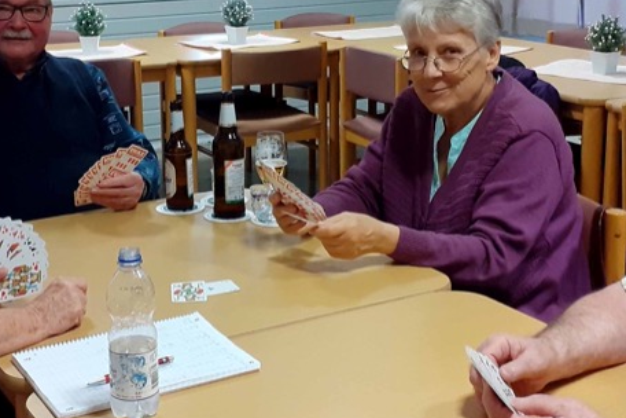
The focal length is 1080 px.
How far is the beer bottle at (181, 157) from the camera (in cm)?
253.3
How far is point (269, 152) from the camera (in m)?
2.445
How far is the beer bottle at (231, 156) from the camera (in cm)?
243.8
